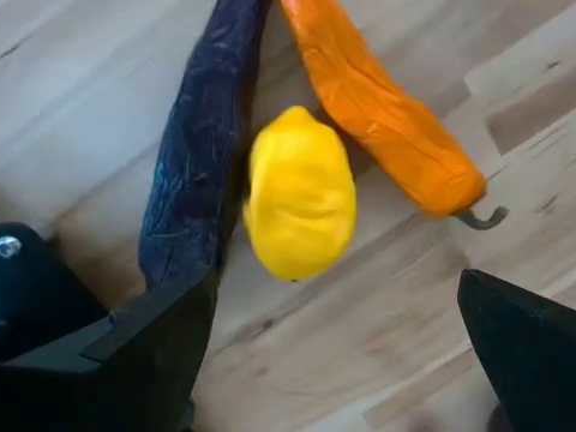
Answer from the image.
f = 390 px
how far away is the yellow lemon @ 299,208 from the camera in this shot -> 14.6 cm.
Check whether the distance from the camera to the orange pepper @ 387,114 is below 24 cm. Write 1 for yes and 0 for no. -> 1
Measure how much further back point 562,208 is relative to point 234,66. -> 4.6 cm.
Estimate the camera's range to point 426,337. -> 21.0 cm.
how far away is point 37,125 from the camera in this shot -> 17.7 cm.
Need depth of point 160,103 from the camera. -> 17.6 cm.
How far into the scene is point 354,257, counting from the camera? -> 19.7 cm.
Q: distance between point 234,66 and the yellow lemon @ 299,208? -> 5.8 cm.
